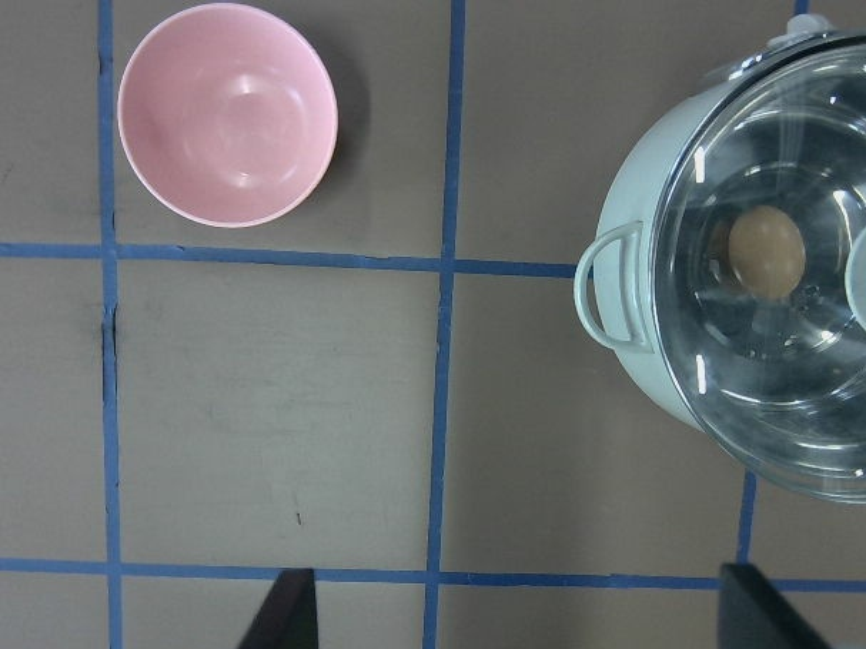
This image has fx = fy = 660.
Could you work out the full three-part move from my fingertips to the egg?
6.9 inches to the right, 3.8 inches up and 10.2 inches forward, gripper frame.

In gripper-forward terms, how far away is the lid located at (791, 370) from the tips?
Approx. 11.0 inches.

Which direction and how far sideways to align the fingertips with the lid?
Approximately 8.1 inches to the right.

